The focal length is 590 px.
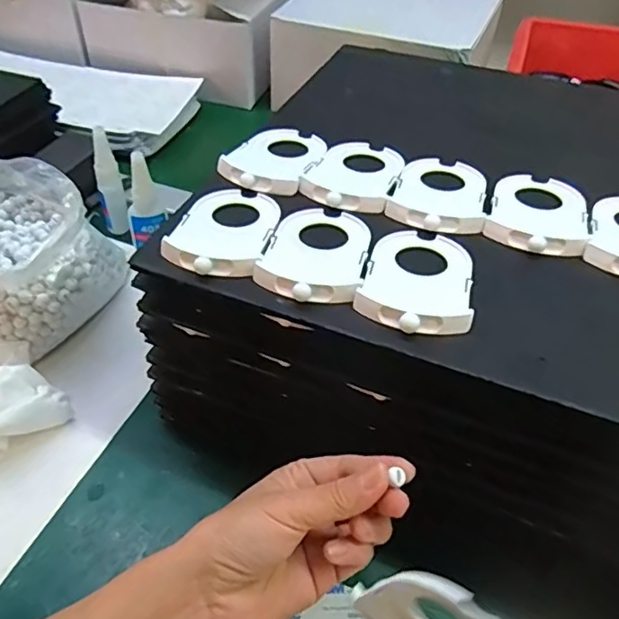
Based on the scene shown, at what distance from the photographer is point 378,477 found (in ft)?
0.97

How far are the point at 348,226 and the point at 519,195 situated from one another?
0.389 feet

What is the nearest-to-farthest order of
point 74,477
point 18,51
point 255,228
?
point 255,228 → point 74,477 → point 18,51

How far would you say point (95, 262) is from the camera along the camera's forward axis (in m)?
0.45

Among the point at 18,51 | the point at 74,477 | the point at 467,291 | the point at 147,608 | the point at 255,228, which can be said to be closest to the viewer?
the point at 147,608

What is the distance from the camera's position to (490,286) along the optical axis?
325 millimetres

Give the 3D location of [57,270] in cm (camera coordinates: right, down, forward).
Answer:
(-18.3, -2.8, 41.8)

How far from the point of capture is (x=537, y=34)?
2.577ft

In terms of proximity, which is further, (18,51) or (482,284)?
(18,51)

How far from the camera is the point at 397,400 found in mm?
350

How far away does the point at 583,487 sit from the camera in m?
0.34

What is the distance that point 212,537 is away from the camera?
0.29m

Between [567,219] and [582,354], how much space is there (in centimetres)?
10.3

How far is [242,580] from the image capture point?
283mm

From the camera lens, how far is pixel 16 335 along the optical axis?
42.2 cm

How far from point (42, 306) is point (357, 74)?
327 millimetres

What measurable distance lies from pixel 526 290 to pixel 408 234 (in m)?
0.07

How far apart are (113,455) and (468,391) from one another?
0.25 metres

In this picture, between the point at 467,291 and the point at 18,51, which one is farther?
the point at 18,51

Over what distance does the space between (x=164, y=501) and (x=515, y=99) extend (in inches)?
16.81

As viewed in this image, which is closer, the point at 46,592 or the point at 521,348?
the point at 521,348

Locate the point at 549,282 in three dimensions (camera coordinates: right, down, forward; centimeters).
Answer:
(13.2, -1.4, 33.5)

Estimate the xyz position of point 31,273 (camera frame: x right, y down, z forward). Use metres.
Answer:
(-0.197, -0.025, 0.405)
